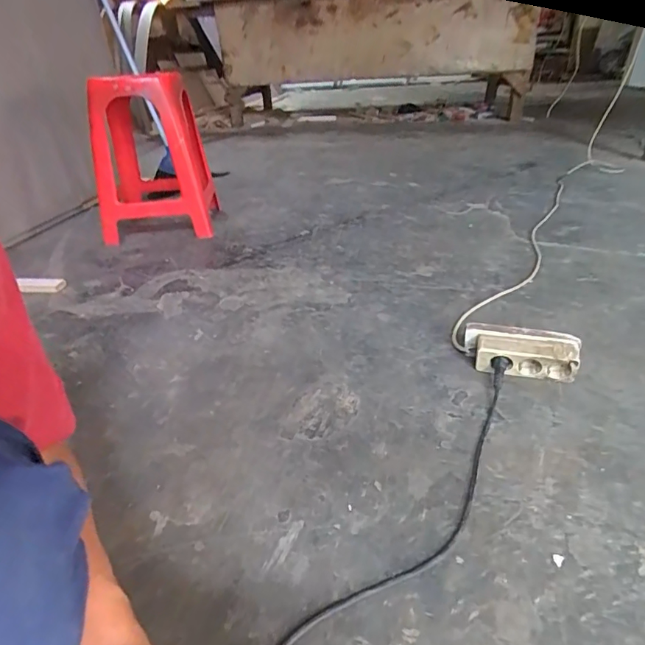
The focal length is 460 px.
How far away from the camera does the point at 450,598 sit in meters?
0.493

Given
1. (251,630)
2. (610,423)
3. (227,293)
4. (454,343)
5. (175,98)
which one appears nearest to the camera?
(251,630)

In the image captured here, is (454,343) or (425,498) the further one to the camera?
(454,343)

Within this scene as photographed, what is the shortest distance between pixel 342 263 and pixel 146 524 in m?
0.795

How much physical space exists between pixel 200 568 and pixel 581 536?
44.5 centimetres

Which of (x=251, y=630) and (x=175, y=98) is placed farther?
(x=175, y=98)

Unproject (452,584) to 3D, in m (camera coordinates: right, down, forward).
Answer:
(0.141, 0.285, 0.505)

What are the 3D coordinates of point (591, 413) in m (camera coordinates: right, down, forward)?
(0.407, 0.138, 0.702)

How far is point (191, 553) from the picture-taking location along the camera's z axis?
0.549 meters

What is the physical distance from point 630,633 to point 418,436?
31.7 centimetres

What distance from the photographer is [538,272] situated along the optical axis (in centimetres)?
110.8

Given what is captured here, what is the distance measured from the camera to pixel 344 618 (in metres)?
0.481

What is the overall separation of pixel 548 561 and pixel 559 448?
180 millimetres

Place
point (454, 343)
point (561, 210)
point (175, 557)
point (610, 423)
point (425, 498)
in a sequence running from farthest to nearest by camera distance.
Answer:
point (561, 210)
point (454, 343)
point (610, 423)
point (425, 498)
point (175, 557)

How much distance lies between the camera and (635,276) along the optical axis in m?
1.053

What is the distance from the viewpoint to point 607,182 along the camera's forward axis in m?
1.631

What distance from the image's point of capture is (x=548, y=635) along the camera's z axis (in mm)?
461

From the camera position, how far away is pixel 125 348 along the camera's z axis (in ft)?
3.085

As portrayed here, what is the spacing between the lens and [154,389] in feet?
2.657

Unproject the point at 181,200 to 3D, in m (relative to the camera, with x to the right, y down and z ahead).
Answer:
(-0.427, -0.368, 1.397)

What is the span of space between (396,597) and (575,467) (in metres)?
0.309

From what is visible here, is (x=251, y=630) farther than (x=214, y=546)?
No

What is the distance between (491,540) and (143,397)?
0.581 metres
